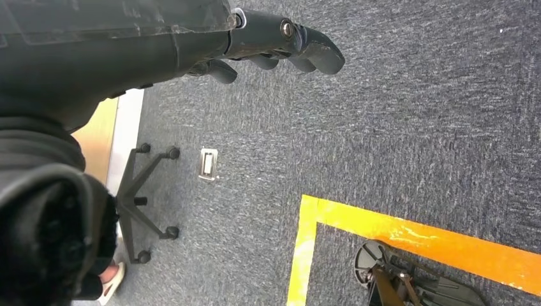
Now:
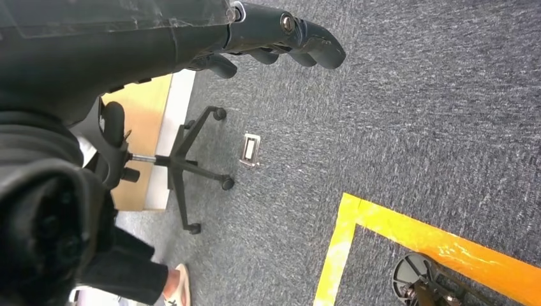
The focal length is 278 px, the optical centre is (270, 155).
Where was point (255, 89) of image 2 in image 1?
[207, 104]
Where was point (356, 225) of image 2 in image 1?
[317, 223]
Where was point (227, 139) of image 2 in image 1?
[184, 156]
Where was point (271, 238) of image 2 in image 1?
[238, 249]
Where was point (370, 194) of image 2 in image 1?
[326, 193]
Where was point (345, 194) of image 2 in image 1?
[304, 196]
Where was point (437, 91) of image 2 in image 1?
[372, 93]
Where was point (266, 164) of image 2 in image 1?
[226, 176]
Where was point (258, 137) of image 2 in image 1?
[215, 151]
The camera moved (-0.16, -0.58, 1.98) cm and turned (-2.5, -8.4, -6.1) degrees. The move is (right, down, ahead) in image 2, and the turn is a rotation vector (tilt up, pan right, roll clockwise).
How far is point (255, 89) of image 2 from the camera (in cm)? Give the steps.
Match in image 1: (207, 104)
Lens distortion: small
Corrected for the turn = (207, 104) rotated by (2.5, 8.4, 6.1) degrees = (255, 88)
Parallax in y = 88 − 89 = -1 px, too small to triangulate
Depth ≈ 76.8 cm
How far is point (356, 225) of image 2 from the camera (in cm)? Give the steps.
Match in image 1: (317, 223)
Lens distortion: small
Corrected for the turn = (317, 223) rotated by (2.5, 8.4, 6.1) degrees = (352, 219)
Parallax in y = 219 − 225 = -6 px, too small to triangulate
Depth ≈ 50.1 cm
